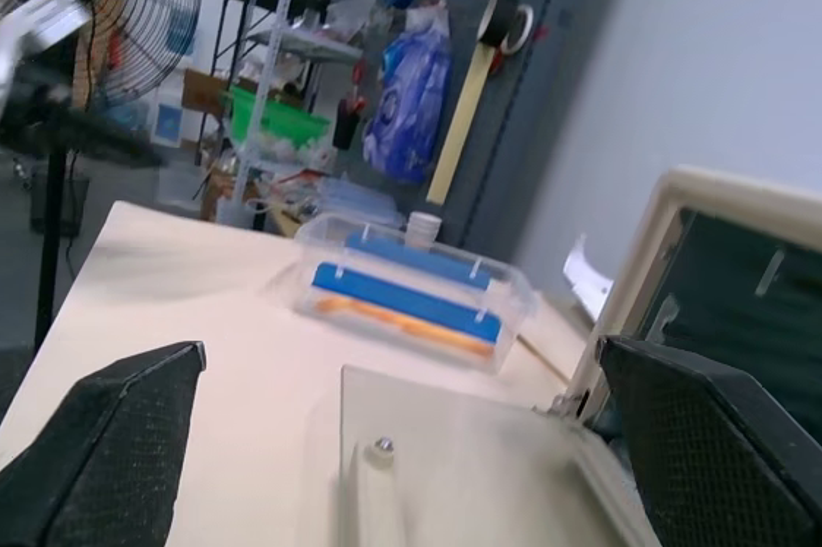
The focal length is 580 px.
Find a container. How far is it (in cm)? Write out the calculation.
Pixel: (443, 302)
Edges: (303, 257), (520, 325)
Size in the image = sqrt((520 - 303)^2 + (325 - 257)^2) = 227 px
Actual size ≈ 18.0 cm
Distance from the camera = focal length * actual size / size in the image = 580 * 18.0 / 227 = 46.0 cm
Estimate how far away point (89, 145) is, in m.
0.402
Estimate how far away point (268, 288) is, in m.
0.513
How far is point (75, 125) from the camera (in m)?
0.386
